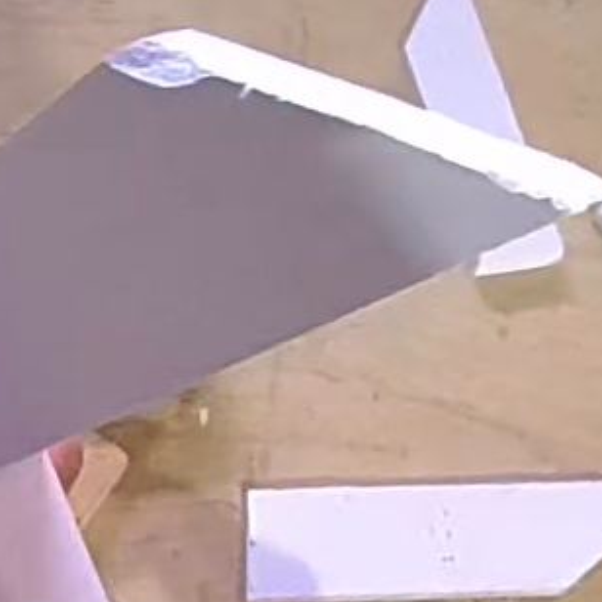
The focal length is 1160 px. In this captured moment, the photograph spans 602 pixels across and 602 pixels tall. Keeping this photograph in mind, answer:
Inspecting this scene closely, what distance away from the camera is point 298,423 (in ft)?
2.331

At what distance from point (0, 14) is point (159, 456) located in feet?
1.153

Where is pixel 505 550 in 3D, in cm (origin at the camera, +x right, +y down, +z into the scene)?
(11.7, 14.2, 69.1)

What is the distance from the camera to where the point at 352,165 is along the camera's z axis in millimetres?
209

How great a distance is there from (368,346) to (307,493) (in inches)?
4.01

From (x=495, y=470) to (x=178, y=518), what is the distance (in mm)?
197

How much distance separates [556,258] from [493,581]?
0.213 meters

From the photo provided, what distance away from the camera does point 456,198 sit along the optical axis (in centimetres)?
19.7

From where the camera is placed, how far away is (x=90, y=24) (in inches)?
32.19

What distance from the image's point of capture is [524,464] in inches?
29.24

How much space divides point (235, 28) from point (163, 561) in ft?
1.233

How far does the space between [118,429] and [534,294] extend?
28.4cm

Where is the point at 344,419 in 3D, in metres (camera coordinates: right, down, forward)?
(0.026, 0.071, 0.713)

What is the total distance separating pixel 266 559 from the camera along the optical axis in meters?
0.682

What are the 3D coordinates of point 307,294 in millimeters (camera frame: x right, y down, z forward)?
(1, -1, 225)

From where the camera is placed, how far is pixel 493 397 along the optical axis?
75.3 cm

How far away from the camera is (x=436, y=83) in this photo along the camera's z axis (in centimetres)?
81.9

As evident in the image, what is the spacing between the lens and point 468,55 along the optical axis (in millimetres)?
832
